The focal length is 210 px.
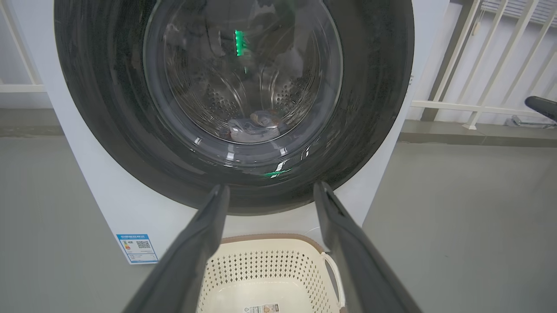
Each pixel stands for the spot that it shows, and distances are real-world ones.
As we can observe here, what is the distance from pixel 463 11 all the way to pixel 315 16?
51.35 inches

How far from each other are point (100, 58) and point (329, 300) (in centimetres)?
52.7

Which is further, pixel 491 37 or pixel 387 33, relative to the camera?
pixel 491 37

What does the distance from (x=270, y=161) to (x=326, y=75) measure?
0.179m

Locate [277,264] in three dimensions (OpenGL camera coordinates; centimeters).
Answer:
(-0.1, -26.7, -50.2)

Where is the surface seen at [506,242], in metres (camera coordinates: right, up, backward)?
(0.746, -0.294, -0.649)

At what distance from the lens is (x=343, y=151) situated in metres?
0.367

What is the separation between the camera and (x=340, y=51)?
30.9cm

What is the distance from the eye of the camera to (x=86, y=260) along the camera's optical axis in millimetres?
518

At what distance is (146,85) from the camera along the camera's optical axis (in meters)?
0.304

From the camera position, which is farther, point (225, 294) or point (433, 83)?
point (433, 83)

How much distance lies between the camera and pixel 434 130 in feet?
4.164

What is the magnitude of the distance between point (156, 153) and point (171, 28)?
187 mm

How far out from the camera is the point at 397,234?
2.164 feet

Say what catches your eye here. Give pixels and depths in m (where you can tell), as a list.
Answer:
- blue label (136, 248): 0.474 m
- clothes (254, 126)
- door (100, 108): 0.280 m

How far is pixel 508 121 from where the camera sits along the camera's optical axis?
133.4cm

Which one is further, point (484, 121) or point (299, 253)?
point (484, 121)

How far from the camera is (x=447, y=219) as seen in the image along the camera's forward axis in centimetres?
72.9
